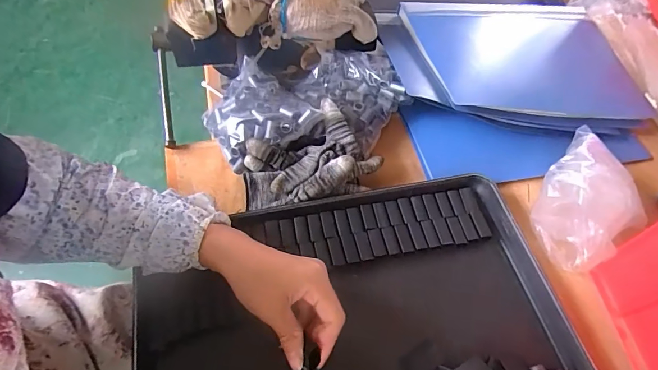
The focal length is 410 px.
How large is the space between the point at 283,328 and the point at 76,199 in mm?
221

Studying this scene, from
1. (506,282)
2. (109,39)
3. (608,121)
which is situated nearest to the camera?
(506,282)

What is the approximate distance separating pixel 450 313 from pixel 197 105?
48.03 inches

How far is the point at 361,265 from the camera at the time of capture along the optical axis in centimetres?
43.1

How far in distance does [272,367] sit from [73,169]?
25.7 centimetres

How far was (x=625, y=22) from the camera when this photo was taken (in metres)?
0.69

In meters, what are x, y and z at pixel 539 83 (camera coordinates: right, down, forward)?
(0.315, -0.152, 0.608)

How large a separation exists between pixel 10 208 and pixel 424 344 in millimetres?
386

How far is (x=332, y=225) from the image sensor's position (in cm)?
43.8

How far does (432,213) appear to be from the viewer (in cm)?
45.6

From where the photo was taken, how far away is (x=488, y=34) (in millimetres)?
614

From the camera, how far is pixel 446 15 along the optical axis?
0.61m

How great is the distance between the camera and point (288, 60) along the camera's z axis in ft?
1.74

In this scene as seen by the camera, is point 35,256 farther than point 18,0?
No

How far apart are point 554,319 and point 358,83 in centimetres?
34.0

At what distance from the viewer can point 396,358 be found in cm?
38.6

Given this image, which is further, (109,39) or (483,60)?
(109,39)

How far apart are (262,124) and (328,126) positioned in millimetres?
74

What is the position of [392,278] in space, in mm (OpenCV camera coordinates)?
(67, 99, 428)

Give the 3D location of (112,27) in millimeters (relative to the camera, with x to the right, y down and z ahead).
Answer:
(-891, -651, 1672)

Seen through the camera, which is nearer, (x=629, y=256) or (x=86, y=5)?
(x=629, y=256)

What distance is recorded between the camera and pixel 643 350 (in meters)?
0.38

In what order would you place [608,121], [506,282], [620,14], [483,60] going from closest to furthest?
[506,282]
[608,121]
[483,60]
[620,14]
